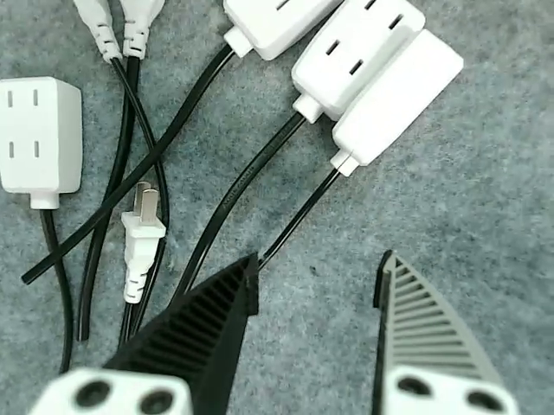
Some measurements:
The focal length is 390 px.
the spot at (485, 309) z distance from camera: 16.0 cm
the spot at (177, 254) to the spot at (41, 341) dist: 7.4 cm
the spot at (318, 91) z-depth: 14.9 cm
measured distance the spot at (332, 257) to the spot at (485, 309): 6.4 cm
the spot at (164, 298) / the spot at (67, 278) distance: 4.5 cm
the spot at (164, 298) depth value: 17.2 cm
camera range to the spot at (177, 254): 17.2 cm
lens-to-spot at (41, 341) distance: 17.8 cm
